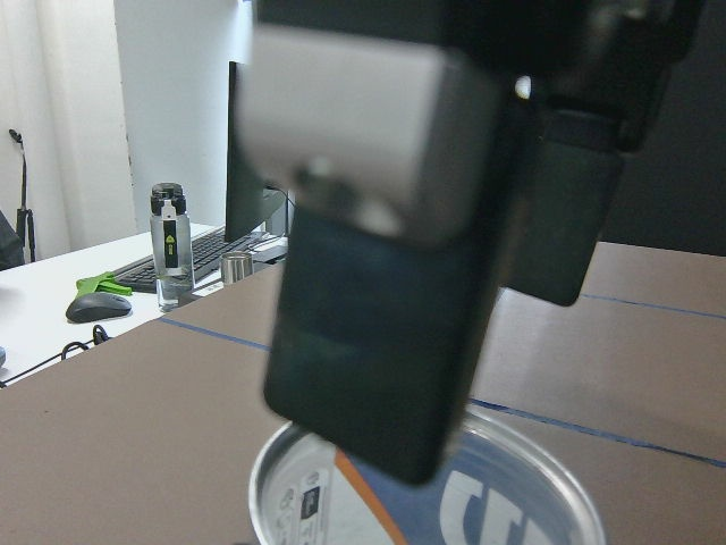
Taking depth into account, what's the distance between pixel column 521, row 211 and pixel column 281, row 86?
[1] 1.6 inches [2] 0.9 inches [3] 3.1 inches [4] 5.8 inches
1
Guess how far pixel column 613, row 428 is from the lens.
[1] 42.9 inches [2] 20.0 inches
2
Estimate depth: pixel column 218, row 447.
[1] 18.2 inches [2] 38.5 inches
1
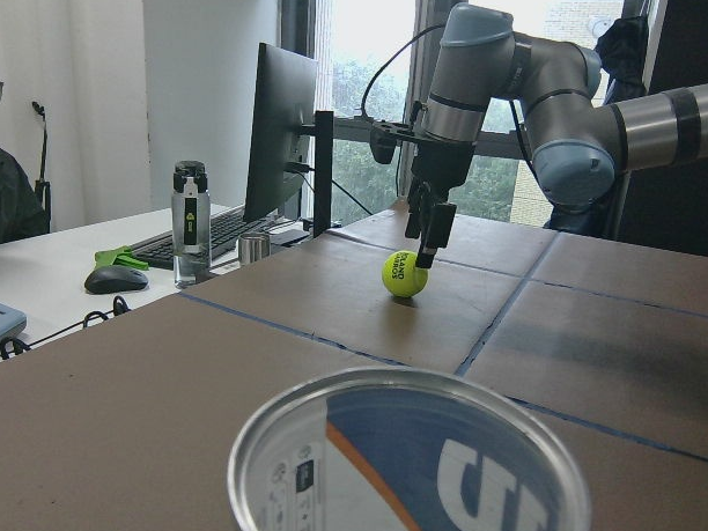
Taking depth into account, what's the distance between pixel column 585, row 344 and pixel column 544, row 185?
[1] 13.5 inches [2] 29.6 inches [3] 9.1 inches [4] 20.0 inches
3
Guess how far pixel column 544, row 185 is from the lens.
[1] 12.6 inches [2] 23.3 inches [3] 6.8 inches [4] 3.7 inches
2
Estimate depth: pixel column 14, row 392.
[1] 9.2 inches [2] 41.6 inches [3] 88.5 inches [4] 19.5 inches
4
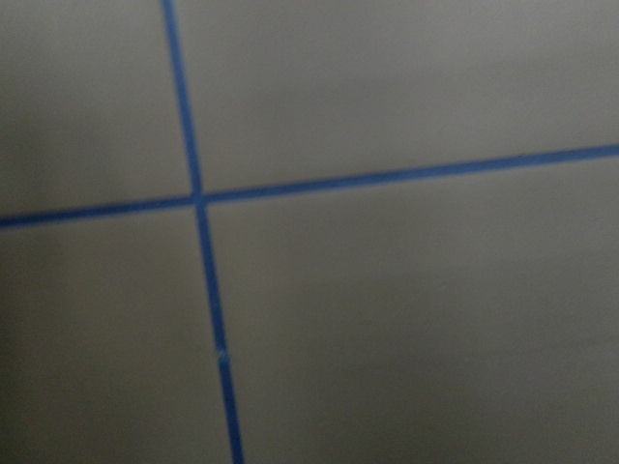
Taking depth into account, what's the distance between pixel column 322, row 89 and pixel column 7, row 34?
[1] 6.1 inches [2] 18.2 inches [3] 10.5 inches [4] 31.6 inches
3
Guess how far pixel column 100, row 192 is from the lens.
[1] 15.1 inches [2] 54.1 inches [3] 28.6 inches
1
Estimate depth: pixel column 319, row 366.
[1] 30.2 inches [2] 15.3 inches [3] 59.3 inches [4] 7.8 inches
2
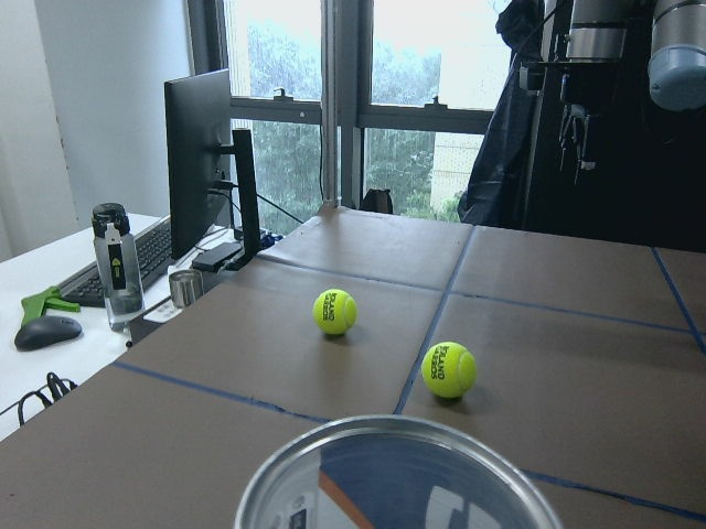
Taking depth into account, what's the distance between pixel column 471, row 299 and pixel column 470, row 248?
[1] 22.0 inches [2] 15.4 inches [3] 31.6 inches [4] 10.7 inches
4
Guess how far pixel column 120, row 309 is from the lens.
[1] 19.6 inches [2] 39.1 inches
2
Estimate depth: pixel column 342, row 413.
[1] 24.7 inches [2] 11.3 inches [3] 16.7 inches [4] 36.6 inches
1
